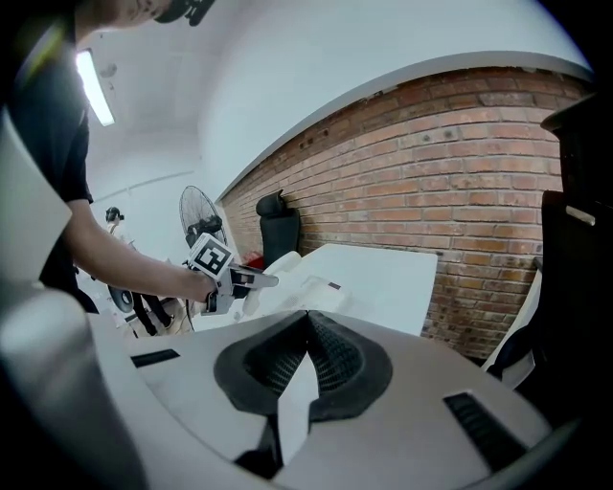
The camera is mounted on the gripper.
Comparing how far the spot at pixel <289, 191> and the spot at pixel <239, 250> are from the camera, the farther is the spot at pixel <239, 250>.
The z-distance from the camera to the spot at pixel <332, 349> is 75mm.
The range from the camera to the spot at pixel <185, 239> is 2199mm.
